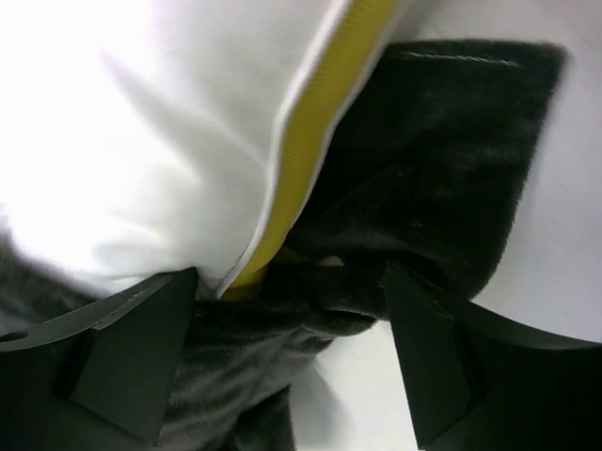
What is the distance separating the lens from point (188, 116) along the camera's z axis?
116 mm

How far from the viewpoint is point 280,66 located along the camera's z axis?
10.9 cm

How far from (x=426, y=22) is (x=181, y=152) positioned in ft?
0.326

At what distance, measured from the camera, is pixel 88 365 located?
7.9 cm

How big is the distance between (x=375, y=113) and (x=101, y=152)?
4.06 inches

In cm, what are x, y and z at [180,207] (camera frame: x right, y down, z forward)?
(-4.1, -0.9, 12.5)

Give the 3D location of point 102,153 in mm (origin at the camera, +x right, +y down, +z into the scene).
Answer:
(-69, -28, 128)

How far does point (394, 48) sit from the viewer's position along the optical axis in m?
0.139

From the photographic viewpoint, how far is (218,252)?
134mm

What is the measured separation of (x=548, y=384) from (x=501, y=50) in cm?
11.9

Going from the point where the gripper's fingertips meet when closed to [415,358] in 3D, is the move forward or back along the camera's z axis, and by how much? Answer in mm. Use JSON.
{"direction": "back", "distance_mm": 38}

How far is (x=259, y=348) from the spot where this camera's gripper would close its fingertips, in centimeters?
3.8

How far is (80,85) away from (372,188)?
11.1cm

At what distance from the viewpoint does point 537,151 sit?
0.138 metres

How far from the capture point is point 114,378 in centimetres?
9.0

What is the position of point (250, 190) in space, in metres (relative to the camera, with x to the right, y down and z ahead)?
(-0.017, -0.014, 0.125)

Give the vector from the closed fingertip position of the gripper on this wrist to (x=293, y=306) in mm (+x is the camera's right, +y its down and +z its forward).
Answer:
(2, 16, 10)

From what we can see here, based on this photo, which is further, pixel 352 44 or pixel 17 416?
pixel 352 44

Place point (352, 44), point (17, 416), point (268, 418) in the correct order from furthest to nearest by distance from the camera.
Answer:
point (268, 418)
point (352, 44)
point (17, 416)

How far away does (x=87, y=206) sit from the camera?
13.6 centimetres

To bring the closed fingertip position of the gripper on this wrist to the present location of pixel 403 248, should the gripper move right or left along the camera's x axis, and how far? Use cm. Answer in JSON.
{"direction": "right", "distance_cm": 4.9}

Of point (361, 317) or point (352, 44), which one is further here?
point (361, 317)

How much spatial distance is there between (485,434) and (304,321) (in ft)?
0.314

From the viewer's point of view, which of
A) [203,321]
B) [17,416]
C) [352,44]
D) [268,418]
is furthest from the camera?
[268,418]

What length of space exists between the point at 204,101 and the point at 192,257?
55 millimetres

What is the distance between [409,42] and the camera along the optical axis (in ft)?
0.451

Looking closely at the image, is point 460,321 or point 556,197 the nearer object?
point 460,321
